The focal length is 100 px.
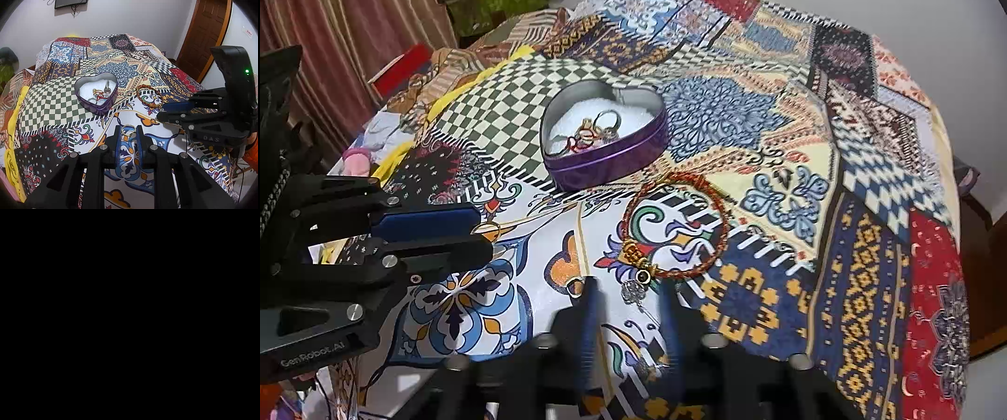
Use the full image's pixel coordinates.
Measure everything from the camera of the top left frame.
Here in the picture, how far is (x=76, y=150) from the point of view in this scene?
135mm

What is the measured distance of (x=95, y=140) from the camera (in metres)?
0.16

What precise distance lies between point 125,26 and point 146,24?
342 mm

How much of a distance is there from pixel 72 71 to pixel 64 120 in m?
0.22

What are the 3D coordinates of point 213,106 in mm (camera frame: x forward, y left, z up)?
(120, -139, -4)

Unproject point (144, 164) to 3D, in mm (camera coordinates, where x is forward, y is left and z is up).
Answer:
(66, -12, -47)

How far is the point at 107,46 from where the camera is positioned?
57.3 centimetres

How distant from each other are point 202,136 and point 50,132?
0.806 feet

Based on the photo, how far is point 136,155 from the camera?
11.8cm

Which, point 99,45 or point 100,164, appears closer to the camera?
point 100,164

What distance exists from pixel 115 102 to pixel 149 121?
0.292 feet

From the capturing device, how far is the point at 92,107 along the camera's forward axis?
180 mm

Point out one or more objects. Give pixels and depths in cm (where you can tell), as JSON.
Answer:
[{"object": "wooden door", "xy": [205, 35]}, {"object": "red braided bracelet", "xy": [149, 98]}, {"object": "small gold ring", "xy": [152, 121]}, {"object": "purple heart-shaped tin", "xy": [96, 106], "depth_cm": 17.4}, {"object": "patchwork cloth", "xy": [48, 99], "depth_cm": 18.5}]

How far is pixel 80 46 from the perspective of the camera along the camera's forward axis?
457mm

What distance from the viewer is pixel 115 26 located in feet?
3.38

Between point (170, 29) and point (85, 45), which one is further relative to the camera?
point (170, 29)

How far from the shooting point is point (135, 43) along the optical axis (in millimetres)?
594

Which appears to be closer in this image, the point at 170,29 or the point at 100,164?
the point at 100,164
